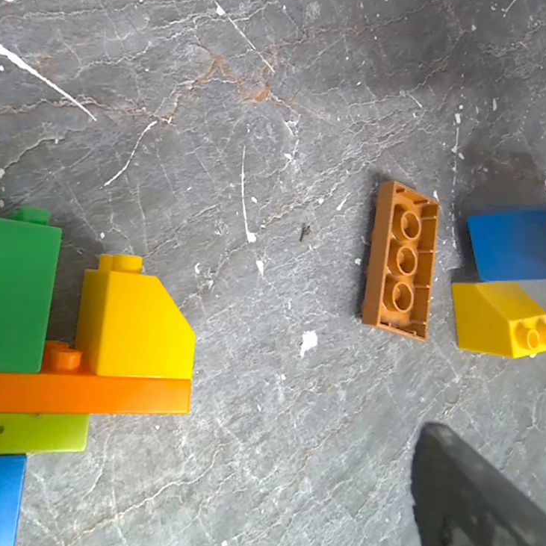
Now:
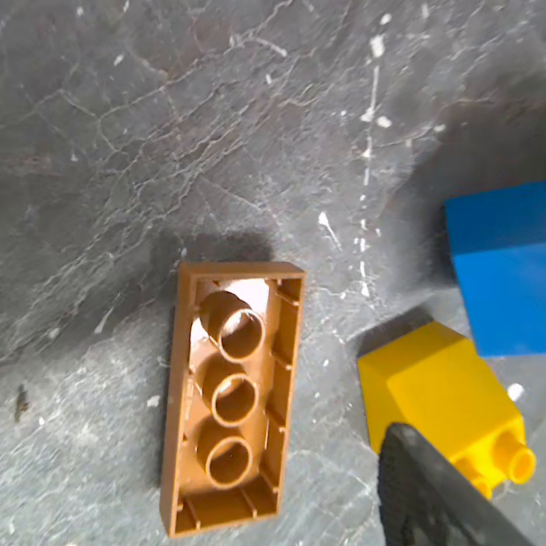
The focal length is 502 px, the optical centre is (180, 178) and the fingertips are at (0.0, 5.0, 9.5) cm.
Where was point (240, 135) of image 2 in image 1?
[402, 136]
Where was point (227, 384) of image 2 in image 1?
[403, 252]
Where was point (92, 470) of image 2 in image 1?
[327, 288]
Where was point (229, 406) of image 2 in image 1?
[404, 265]
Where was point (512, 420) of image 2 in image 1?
[542, 315]
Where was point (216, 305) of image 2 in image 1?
[398, 207]
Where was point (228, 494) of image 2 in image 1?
[402, 316]
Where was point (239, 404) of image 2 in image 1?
[408, 265]
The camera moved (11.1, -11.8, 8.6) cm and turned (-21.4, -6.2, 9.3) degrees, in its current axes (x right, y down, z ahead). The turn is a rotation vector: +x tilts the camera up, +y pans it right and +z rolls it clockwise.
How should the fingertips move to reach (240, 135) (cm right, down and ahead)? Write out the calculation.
In image 1: (402, 136)
Lens distortion: small
Without the rotation = (402, 136) rotated by (21.4, 6.2, -9.3) degrees = (477, -127)
Shift in y = -127 − 135 = -262 px
Pixels from centre = -127 − 178 = -305 px
Depth = (focal length × move down − pixels from centre × move ahead) ÷ shift = (502 × (-11.8) − (-305) × 8.6) ÷ (-262) = (-5923.6 − (-2623)) ÷ (-262) = -3300.6 ÷ (-262) = 12.6 cm
Right of the camera = (x − centre x) × depth ÷ focal length = (240 − 180) × 12.6 ÷ 502 = 1.5 cm
Down from the camera = (y − centre y) × depth ÷ focal length = (135 − 178) × 12.6 ÷ 502 = -1.1 cm
Offset = (right, down, depth) − fingertips = (1.5, -1.1, 12.6) − (0.0, 5.0, 9.5) = (1.5, -6.1, 3.1) cm
Is that point where the fingertips would close? no
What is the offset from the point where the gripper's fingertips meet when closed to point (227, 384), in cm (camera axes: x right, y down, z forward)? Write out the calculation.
In image 1: (403, 252)
Lens distortion: small
Without the rotation = (403, 252) rotated by (21.4, 6.2, -9.3) degrees = (474, 16)
Shift in y = 16 − 384 = -368 px
Pixels from centre = 16 − 178 = -162 px
Depth = (focal length × move down − pixels from centre × move ahead) ÷ shift = (502 × (-11.8) − (-162) × 8.6) ÷ (-368) = (-5923.6 − (-1393.2)) ÷ (-368) = -4530.4 ÷ (-368) = 12.3 cm
Right of the camera ≈ 1.1 cm
Down from the camera ≈ 4.7 cm
Offset = (right, down, depth) − fingertips = (1.1, 4.7, 12.3) − (0.0, 5.0, 9.5) = (1.1, -0.3, 2.8) cm
Is that point where the fingertips would close? no
